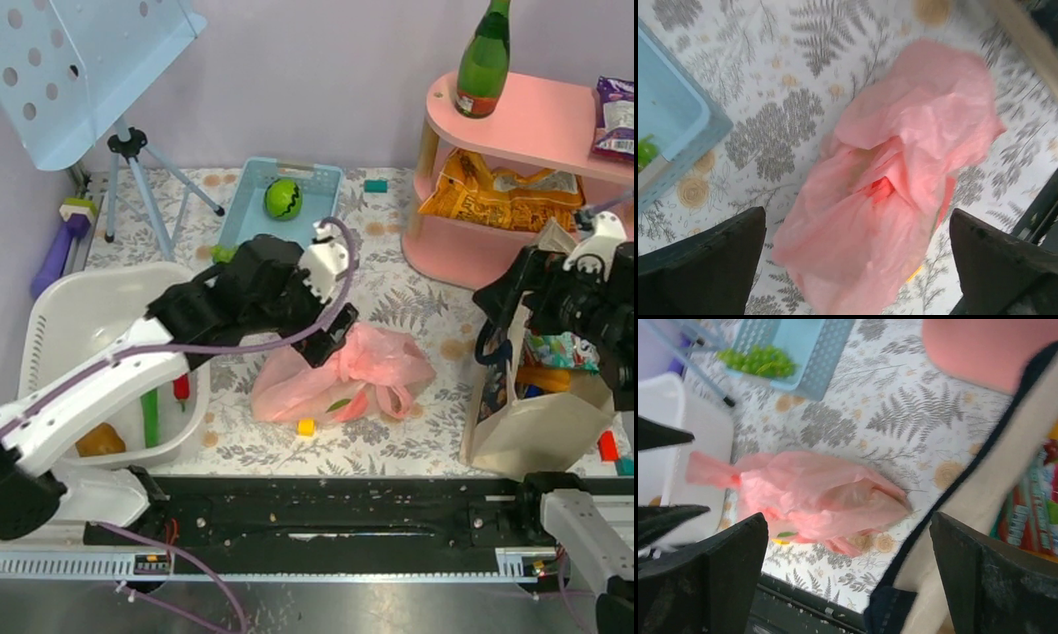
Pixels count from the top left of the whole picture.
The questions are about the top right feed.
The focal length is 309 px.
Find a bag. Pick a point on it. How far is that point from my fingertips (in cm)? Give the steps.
Where the fingertips would meet: pixel (854, 214), depth ~ 14.9 cm
Bag: pixel (876, 236), depth ~ 23.1 cm
Forward = object depth - fingertip depth = 23.1 - 14.9 = 8.2 cm
Right of the fingertips ~ 1.5 cm
Down from the fingertips ~ 2.7 cm
Total distance = sqrt(forward**2 + right**2 + down**2) = sqrt(8.2**2 + 1.5**2 + 2.7**2) = 8.8 cm
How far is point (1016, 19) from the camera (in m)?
0.351
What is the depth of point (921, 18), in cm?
37.2
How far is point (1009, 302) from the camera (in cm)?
8.7
